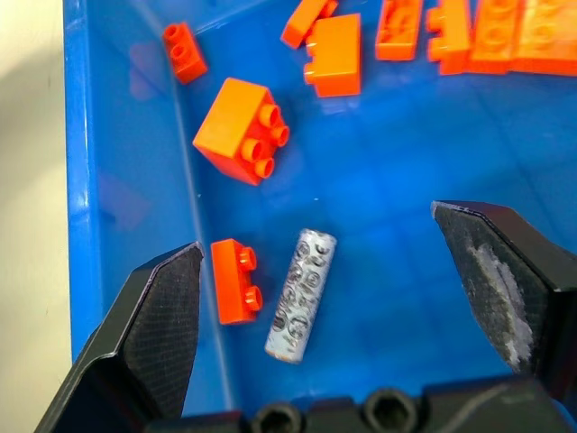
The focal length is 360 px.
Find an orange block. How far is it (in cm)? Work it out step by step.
Pixel: (233, 280)
Endpoints: (232, 239), (242, 322)
Apparent size = √((242 - 232)² + (322 - 239)²) = 84 px
Real size ≈ 3.3 cm
Depth = focal length · real size / apparent size = 360 · 3.3 / 84 = 14.1 cm
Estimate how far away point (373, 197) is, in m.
0.147
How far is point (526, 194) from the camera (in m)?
0.132
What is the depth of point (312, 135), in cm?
16.3
